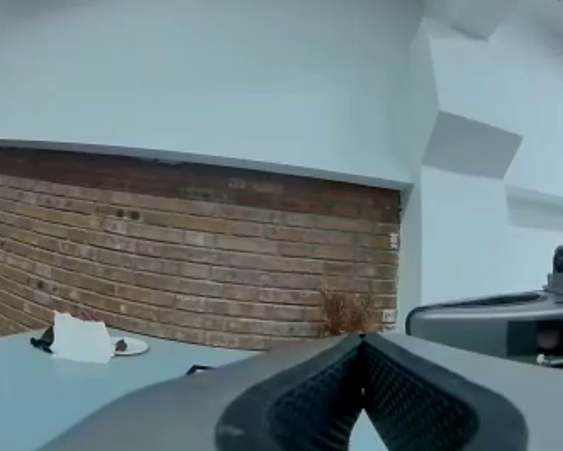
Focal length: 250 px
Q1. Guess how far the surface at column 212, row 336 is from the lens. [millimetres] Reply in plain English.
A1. The distance from the camera to the surface at column 212, row 336 is 935 millimetres.

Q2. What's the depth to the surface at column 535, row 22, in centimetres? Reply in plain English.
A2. The range from the camera to the surface at column 535, row 22 is 108 centimetres.

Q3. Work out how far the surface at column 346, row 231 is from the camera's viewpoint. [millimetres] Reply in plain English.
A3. The camera is separated from the surface at column 346, row 231 by 984 millimetres.

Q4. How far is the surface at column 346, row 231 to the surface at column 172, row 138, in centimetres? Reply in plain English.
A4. The straight-line distance between the surface at column 346, row 231 and the surface at column 172, row 138 is 74 centimetres.

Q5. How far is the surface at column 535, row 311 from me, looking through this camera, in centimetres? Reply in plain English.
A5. Relative to the camera, the surface at column 535, row 311 sits at a depth of 9 centimetres.

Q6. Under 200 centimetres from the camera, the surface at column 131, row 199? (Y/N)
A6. Y

